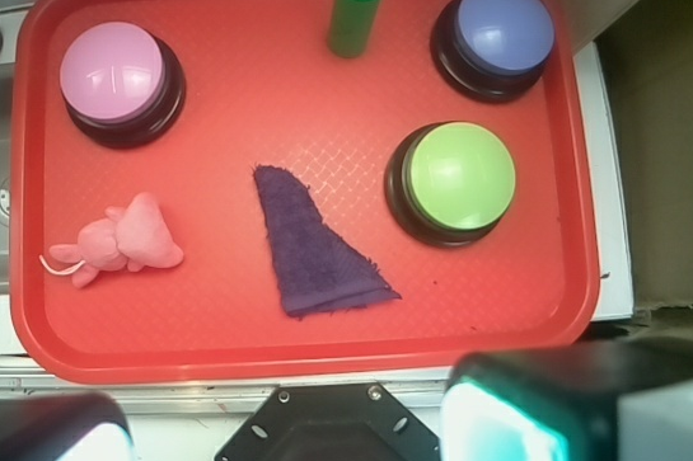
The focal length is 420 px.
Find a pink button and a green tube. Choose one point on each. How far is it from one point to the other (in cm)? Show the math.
Pink button: pixel (113, 75), depth ≈ 26.6 cm
Green tube: pixel (354, 10), depth ≈ 25.5 cm
Difference across the image ≈ 15.9 cm
Depth difference = 26.6 - 25.5 = 1.1 cm
Distance = √(difference across the image² + depth difference²) = √(15.9² + 1.1²) = 15.9 cm
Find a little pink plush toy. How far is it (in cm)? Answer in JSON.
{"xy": [125, 239], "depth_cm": 25.6}
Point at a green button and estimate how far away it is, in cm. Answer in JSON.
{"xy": [459, 178], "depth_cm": 26.5}
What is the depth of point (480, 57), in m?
0.28
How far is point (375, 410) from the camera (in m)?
0.27
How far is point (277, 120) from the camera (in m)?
0.30
